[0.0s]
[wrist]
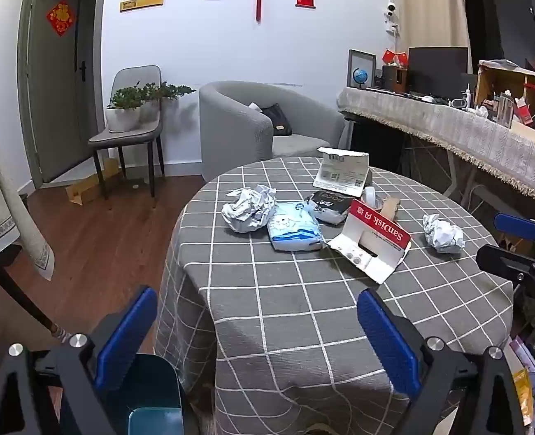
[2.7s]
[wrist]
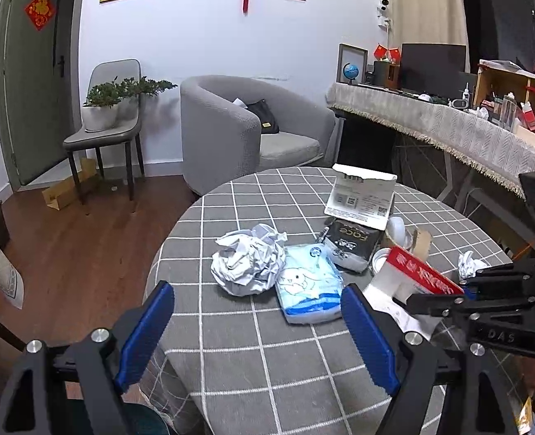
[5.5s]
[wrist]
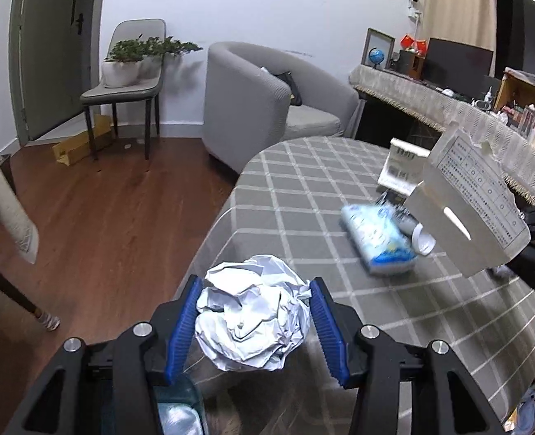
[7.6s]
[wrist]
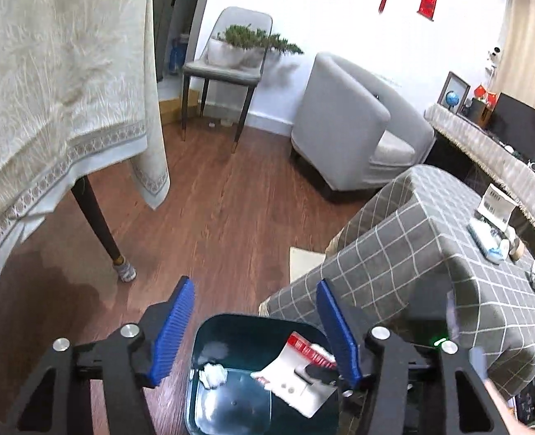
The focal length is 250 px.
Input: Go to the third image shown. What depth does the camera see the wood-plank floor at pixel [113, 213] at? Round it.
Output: 0.9 metres.
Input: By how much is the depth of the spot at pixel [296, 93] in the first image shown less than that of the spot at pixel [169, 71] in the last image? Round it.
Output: 0.9 metres.
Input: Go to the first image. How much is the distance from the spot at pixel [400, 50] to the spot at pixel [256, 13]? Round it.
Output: 1.1 metres.
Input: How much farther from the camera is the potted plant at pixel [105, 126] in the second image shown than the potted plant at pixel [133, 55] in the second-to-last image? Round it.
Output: 0.2 metres.
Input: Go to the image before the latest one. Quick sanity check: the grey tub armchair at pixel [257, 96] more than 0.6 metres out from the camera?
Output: Yes.
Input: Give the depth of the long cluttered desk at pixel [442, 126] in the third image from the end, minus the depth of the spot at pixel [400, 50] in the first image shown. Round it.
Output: -0.7 metres.
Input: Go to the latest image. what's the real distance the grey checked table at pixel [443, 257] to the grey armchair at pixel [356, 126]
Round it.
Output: 0.9 metres.
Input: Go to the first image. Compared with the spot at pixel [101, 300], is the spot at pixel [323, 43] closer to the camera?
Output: No.
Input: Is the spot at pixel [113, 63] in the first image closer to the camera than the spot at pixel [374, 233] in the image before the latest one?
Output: No.
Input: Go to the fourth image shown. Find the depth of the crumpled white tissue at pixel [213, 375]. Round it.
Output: 0.5 metres.
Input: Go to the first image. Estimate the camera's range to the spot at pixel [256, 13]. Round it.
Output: 1.3 metres.
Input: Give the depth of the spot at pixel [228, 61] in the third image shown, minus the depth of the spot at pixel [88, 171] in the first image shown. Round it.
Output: -0.9 metres.
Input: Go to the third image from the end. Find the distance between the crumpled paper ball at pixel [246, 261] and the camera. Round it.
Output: 0.2 metres.
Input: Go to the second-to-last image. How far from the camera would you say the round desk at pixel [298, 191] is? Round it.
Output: 0.3 metres.
